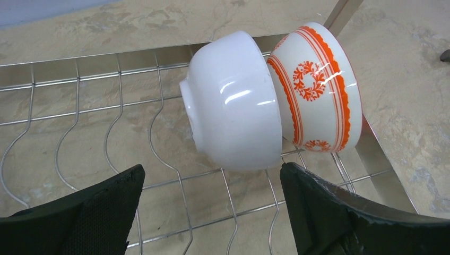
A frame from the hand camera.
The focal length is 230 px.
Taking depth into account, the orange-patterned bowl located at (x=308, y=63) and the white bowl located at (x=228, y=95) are 6 cm apart.
